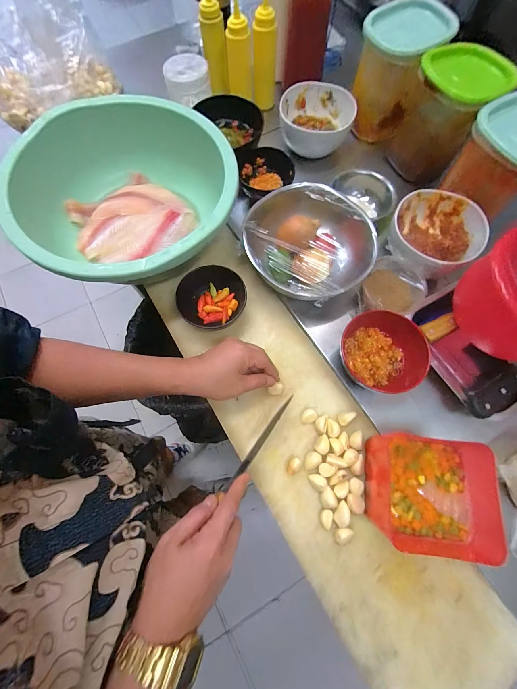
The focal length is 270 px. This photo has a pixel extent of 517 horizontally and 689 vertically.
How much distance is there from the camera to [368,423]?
42.5cm

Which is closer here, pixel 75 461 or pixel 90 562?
pixel 90 562

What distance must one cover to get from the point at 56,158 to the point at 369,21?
0.591m

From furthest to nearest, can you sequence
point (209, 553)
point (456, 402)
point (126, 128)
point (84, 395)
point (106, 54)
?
point (106, 54) → point (126, 128) → point (456, 402) → point (84, 395) → point (209, 553)

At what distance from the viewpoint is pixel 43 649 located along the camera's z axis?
7.53 inches

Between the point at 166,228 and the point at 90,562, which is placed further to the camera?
the point at 166,228

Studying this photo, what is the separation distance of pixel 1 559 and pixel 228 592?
1.287 m

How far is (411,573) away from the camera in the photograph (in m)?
0.356

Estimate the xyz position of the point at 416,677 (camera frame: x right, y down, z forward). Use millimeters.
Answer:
(189, 399, 327)

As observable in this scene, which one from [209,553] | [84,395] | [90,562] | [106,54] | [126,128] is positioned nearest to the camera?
[90,562]

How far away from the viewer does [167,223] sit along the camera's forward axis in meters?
0.505

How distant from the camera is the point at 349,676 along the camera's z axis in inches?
39.65

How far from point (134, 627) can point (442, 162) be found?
83.2cm

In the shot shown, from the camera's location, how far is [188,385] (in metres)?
0.351

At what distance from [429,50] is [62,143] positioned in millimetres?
627

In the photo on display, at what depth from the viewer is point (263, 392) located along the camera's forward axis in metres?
0.442

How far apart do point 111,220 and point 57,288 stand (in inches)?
58.15

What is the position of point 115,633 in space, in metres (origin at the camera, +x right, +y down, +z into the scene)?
(-0.125, 0.254, 0.239)

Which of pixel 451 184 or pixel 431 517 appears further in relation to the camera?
pixel 451 184

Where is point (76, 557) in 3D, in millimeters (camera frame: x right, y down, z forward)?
(-155, 181, 232)

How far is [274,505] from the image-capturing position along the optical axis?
0.388 metres

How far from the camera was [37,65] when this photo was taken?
20.28 inches

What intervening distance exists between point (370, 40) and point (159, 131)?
399 millimetres
